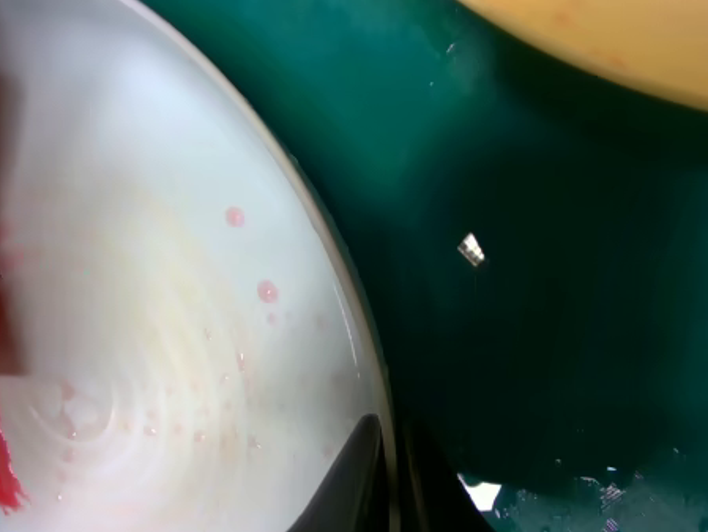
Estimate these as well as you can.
* **sensor-to-spot at pixel x=268, y=161 distance:** 0.10 m.
* **more distant of the spot at pixel x=565, y=373 / the spot at pixel x=92, y=52:** The spot at pixel x=92, y=52.
* **the spot at pixel x=108, y=333 distance to camera:** 0.12 m.
* **distance camera to the spot at pixel x=681, y=450:** 0.08 m.
* **camera depth of the spot at pixel x=568, y=389:** 0.09 m.
* **the spot at pixel x=557, y=56 depth (from camera):** 0.08 m.
